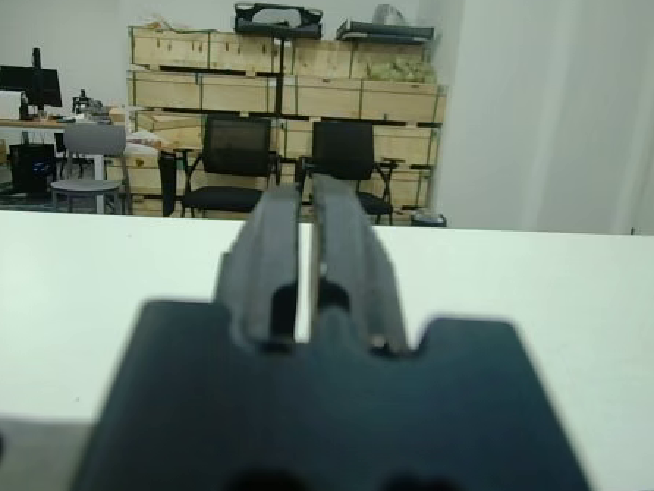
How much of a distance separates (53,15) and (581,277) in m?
4.746

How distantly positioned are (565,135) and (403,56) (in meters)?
1.255

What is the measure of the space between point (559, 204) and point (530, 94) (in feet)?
2.685

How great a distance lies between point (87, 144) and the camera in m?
2.708

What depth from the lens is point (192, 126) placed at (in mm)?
3150

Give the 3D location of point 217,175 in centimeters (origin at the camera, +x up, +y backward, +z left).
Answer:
(50.5, -304.2, 78.3)

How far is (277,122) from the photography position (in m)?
3.071

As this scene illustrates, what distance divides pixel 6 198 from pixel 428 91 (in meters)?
3.337

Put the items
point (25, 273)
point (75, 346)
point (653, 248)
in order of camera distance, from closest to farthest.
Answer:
point (75, 346) < point (25, 273) < point (653, 248)

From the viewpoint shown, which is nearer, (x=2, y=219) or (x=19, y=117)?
(x=2, y=219)

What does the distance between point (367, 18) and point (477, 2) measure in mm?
853

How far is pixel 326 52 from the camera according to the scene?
3117 mm

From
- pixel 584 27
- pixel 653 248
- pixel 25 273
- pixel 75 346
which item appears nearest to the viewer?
pixel 75 346

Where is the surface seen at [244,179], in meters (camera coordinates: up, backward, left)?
(0.476, -3.067, 0.597)

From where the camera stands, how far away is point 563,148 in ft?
10.185

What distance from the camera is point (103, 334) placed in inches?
13.76

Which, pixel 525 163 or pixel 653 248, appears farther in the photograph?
pixel 525 163

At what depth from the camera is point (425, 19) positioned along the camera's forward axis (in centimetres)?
325.0

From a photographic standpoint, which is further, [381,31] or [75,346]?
[381,31]

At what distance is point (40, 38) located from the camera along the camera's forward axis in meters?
3.754

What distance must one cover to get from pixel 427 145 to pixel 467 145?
0.280 m

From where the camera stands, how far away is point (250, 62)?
309.1cm

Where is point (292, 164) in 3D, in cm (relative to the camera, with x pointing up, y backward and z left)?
(58.6, -310.5, 25.0)
